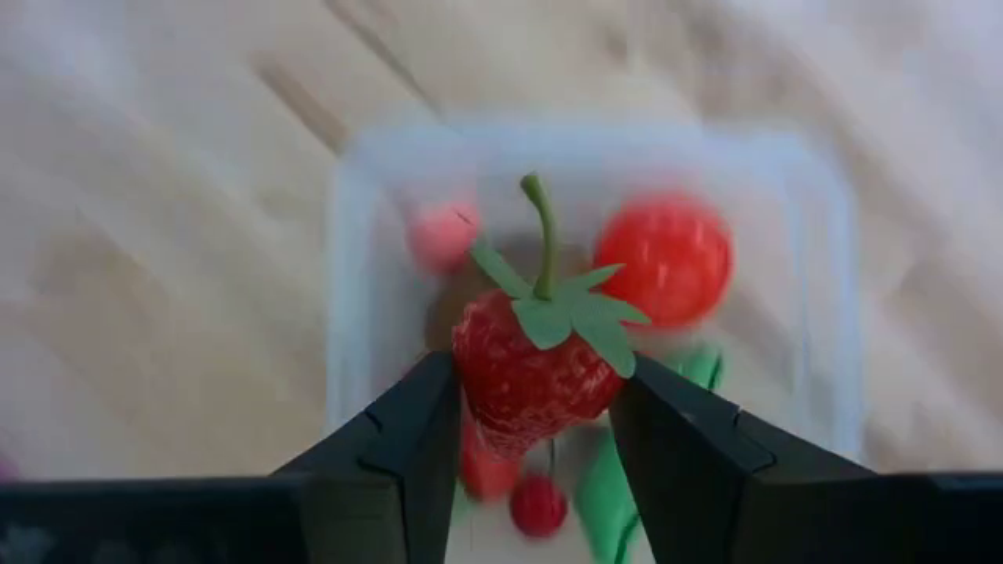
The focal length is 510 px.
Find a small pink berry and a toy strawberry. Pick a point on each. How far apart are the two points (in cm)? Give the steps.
Small pink berry: pixel (442, 235), depth ~ 22.2 cm
Toy strawberry: pixel (530, 364), depth ~ 8.8 cm
Gap in the image plane ~ 4.6 cm
Depth gap = 22.2 - 8.8 = 13.4 cm
Total distance = sqrt(gap in the image plane**2 + depth gap**2) = sqrt(4.6**2 + 13.4**2) = 14.2 cm
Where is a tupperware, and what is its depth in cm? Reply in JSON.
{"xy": [359, 268], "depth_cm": 21.7}
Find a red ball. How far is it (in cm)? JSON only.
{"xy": [663, 260], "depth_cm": 19.2}
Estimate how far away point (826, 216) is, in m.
0.246
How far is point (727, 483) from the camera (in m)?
0.063
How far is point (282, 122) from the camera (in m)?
0.216
